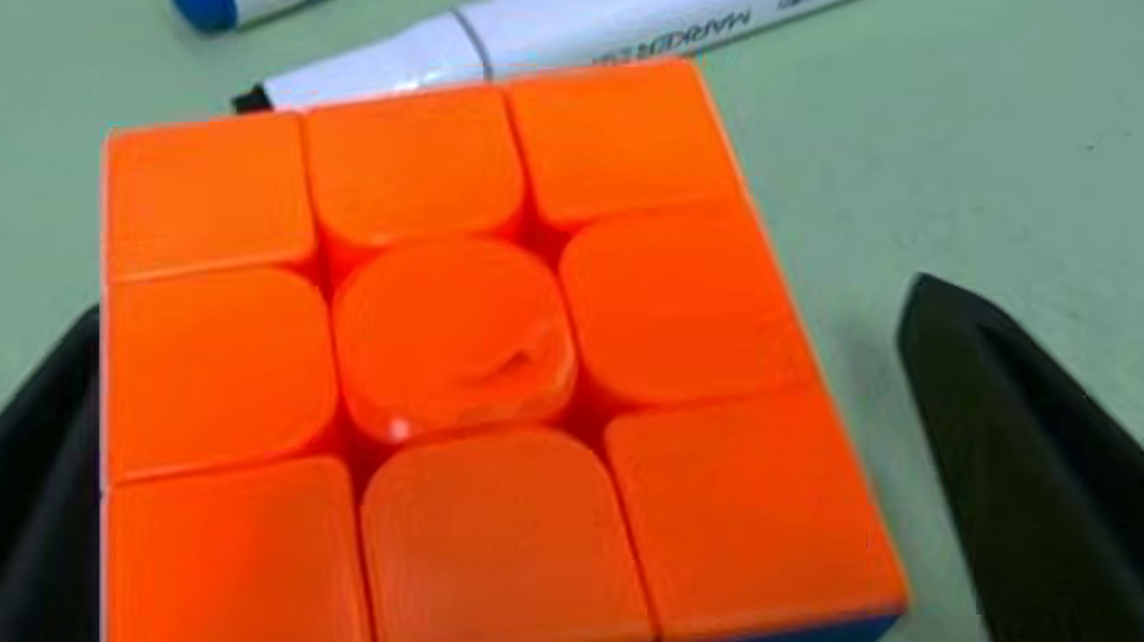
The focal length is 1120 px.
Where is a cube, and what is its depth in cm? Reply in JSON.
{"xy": [446, 422], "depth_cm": 8.3}
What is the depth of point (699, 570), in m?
0.076
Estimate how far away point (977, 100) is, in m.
0.178
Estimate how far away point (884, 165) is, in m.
0.171
